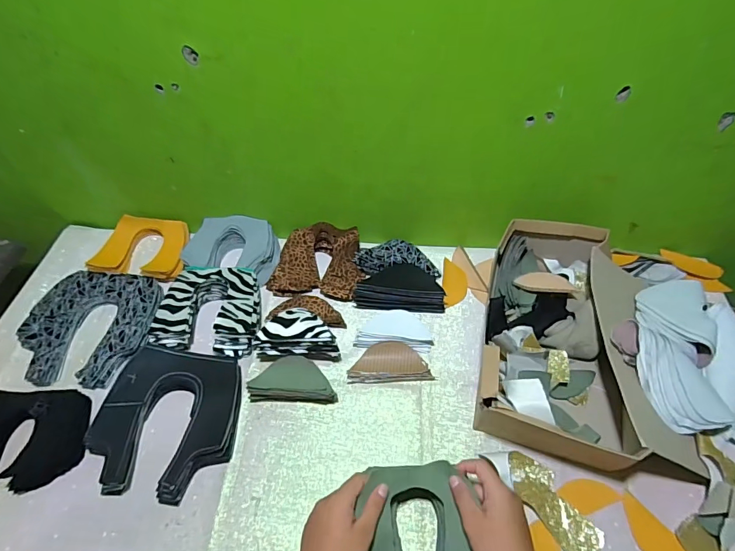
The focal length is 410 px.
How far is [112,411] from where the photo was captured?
1.903ft

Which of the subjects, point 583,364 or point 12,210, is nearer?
point 583,364

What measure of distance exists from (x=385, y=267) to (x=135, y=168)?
44.9 cm

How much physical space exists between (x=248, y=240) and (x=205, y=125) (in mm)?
209

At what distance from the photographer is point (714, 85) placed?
0.500m

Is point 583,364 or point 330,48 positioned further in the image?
point 583,364

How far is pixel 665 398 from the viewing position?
52.1 cm

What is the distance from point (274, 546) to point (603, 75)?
2.297ft

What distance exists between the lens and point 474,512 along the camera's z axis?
0.428 m

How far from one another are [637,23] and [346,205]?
46.2 cm

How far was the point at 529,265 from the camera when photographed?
705mm

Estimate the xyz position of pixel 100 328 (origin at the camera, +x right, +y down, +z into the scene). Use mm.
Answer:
(-422, 85, 668)

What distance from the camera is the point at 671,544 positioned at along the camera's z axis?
0.487m

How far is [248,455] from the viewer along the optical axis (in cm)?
56.2

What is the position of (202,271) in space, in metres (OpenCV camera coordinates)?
(-0.270, -0.006, 0.689)

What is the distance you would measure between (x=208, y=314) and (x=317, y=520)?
1.296ft

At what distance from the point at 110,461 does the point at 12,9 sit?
0.556m

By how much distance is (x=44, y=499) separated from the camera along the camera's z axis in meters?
0.535

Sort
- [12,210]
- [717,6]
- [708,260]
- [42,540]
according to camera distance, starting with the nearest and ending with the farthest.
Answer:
[717,6] < [42,540] < [708,260] < [12,210]

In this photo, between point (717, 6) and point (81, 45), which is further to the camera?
point (81, 45)

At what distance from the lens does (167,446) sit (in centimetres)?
56.9

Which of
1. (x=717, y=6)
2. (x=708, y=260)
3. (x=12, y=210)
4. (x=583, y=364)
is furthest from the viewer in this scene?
(x=12, y=210)

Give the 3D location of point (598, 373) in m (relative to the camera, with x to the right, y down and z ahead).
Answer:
(0.345, 0.146, 0.608)
